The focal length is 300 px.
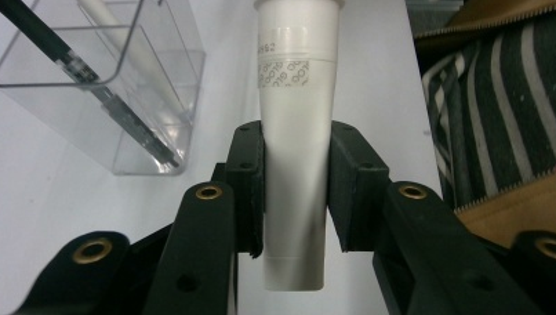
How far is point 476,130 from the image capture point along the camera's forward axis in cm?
24.9

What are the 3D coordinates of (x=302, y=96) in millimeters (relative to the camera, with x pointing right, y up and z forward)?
(7, 17, 81)

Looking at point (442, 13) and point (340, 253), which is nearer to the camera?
point (340, 253)

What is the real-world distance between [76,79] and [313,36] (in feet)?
0.50

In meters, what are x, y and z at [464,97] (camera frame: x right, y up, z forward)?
(0.165, 0.053, 0.268)

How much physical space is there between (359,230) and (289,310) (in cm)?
12.9

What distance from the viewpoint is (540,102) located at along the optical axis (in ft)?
0.71

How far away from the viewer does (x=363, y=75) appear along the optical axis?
255 millimetres

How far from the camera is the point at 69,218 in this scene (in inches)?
8.32

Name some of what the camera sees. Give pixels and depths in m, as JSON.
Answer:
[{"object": "white tube", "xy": [297, 133], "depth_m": 0.083}]

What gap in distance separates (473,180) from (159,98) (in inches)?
9.31

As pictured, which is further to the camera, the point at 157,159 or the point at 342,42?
the point at 342,42

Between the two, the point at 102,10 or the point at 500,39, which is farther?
the point at 500,39

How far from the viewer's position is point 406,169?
215mm

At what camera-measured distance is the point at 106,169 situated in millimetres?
228

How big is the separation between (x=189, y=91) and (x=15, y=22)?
10.6cm

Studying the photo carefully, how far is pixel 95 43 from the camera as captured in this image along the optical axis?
164 mm

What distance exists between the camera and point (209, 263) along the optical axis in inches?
2.01
